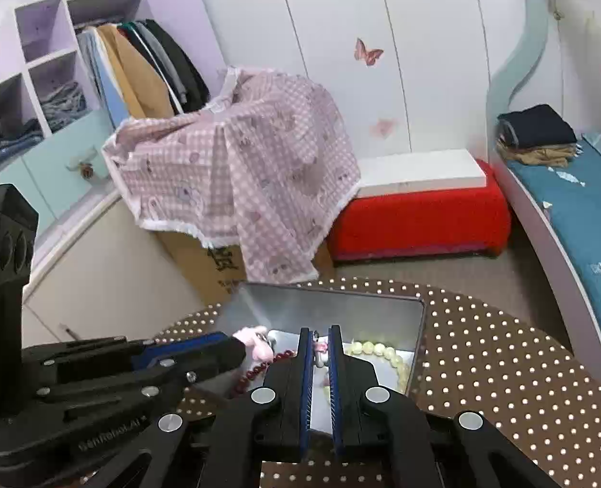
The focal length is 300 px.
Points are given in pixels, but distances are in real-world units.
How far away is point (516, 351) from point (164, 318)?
1028mm

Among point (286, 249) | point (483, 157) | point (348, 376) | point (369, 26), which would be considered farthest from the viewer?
point (483, 157)

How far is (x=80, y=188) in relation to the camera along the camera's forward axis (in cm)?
75.0

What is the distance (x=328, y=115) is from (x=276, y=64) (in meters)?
0.387

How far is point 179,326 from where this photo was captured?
1.034ft

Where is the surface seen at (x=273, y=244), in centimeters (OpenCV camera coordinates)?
(-6.8, 0.0, 74.6)

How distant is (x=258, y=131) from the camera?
729mm

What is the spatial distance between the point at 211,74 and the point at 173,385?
4.621ft

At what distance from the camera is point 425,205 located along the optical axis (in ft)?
3.444

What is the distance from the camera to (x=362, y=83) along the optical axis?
45.04 inches

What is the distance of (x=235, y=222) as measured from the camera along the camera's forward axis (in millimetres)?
745

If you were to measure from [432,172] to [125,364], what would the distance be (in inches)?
46.41

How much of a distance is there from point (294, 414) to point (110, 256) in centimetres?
90.3

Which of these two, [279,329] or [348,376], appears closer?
[348,376]

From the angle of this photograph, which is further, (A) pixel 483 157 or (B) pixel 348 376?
(A) pixel 483 157

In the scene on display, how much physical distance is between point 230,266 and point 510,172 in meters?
1.096

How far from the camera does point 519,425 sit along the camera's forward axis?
129 millimetres

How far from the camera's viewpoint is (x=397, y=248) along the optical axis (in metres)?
1.198

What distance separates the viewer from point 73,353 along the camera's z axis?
0.117 meters

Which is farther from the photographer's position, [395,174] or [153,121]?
[395,174]

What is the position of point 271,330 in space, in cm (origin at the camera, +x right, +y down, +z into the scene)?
(-2.8, 8.0, 26.5)

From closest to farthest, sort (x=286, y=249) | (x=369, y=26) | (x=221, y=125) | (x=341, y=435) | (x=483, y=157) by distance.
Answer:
(x=341, y=435) < (x=221, y=125) < (x=286, y=249) < (x=369, y=26) < (x=483, y=157)

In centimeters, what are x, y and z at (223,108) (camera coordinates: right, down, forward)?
(-32.7, -57.0, 112.3)
